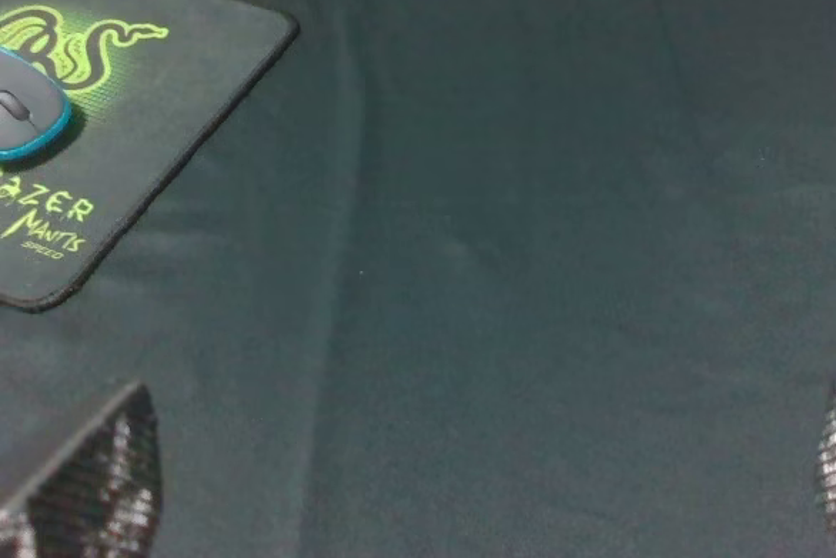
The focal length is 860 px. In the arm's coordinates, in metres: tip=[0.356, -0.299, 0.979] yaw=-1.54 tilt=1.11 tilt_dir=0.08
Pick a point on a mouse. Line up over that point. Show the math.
Mouse: pixel (36, 109)
Where the gripper would land: below the picture
Gap right in the picture ≈ -0.252 m
Gap up in the picture ≈ 0.304 m
Picture right, in the arm's axes = (cos(yaw), sin(yaw)) = (cos(-1.54), sin(-1.54)) = (0.031, -1.000)
Picture up, in the arm's axes = (-sin(yaw), cos(yaw)) = (1.000, 0.031)
Move = gap right × picture right + gap up × picture up = -0.252 × (0.031, -1.000) + 0.304 × (1.000, 0.031) = (0.296, 0.261) m
Goal = tip + move = (0.356, -0.299) + (0.296, 0.261) = (0.652, -0.038) m
Distance to move = √(0.296² + 0.261²) = 0.395 m
Already lined up (within 0.02 m)? 0.395 ≥ 0.02, so no
